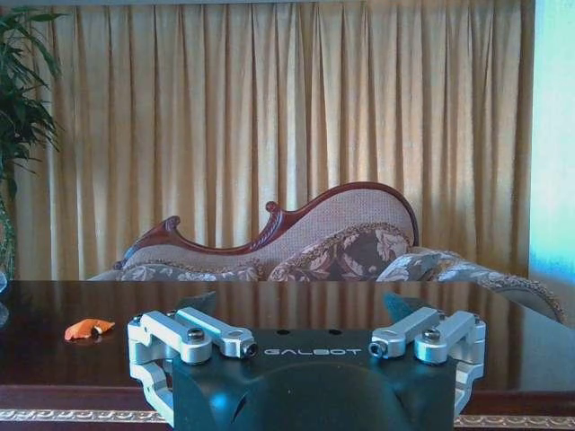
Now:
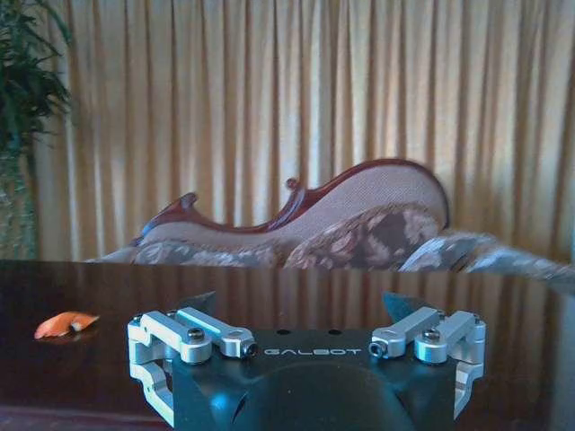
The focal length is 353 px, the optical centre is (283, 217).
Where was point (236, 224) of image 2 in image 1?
[218, 246]
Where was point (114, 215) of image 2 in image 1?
[95, 239]
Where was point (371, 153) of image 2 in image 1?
[344, 177]
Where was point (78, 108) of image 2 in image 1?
[61, 135]
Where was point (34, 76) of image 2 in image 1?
[21, 105]
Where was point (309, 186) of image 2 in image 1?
[287, 208]
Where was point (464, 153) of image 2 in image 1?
[429, 176]
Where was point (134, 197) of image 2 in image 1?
[115, 221]
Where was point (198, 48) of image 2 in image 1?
[180, 79]
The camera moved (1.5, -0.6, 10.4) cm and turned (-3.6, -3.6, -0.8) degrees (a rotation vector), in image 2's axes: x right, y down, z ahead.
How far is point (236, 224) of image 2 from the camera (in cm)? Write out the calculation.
In image 1: (218, 246)
Lens distortion: small
Without the rotation = (218, 246) rotated by (3.6, 3.6, 0.8) degrees = (241, 223)
Shift in x = 241 - 236 = 5 px, too small to triangulate
Depth: about 245.3 cm
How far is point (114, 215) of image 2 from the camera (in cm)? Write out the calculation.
In image 1: (95, 239)
Lens distortion: small
Without the rotation = (95, 239) rotated by (3.6, 3.6, 0.8) degrees = (123, 214)
Shift in x = 123 - 114 = 9 px, too small to triangulate
Depth: about 252.0 cm
